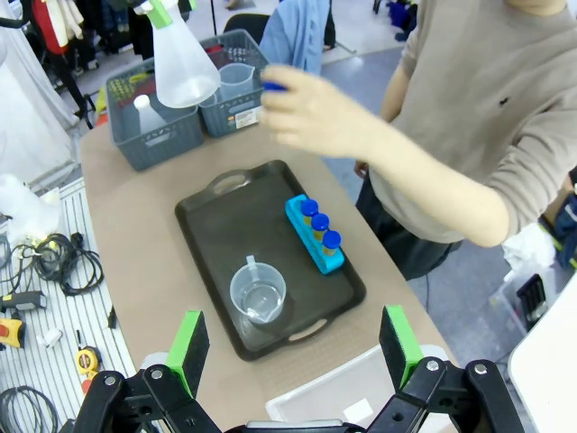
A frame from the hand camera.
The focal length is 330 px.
Query: depth of the spot at <367, 184>
A: 153.9 cm
B: 88.2 cm
Result: B
Query: What distance separates the spot at <94, 20> from the spot at <66, 210>?
A: 61.3 cm
B: 226.9 cm
C: 118.0 cm
D: 436.4 cm
Result: C
Query: Camera distance of the spot at <66, 210>?
A: 48.6 cm
B: 89.7 cm
Result: B
Query: Which is the more faraway one, the spot at <425, 36> or the spot at <565, 239>?
A: the spot at <425, 36>
B: the spot at <565, 239>
Result: B
Query: what is distance of the spot at <438, 210> to the camera
A: 25.6 cm
B: 38.8 cm
Result: B
Query: which of the spot at <94, 20> and the spot at <322, 243> does the camera see from farther away
A: the spot at <94, 20>
B: the spot at <322, 243>
Result: A
Query: how far between the spot at <438, 210> and the spot at <322, 243>
A: 100.4 cm
B: 15.4 cm
C: 28.8 cm
D: 53.8 cm
Result: C
